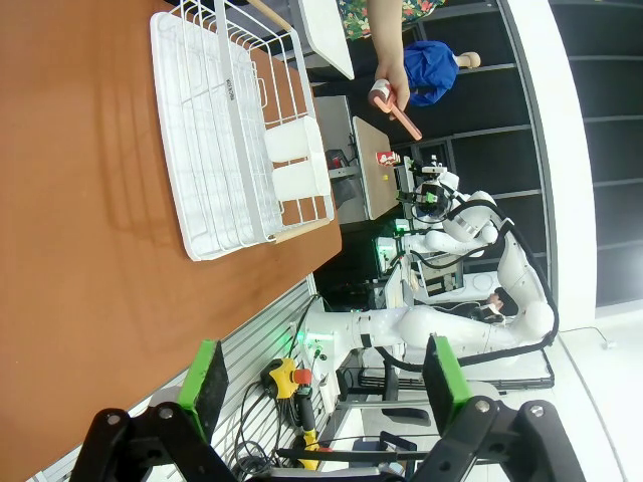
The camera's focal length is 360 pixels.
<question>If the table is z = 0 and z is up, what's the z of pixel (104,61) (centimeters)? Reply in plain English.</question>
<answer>It's 0 cm up.</answer>
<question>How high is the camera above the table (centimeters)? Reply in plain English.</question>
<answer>The camera is at 36 cm.</answer>
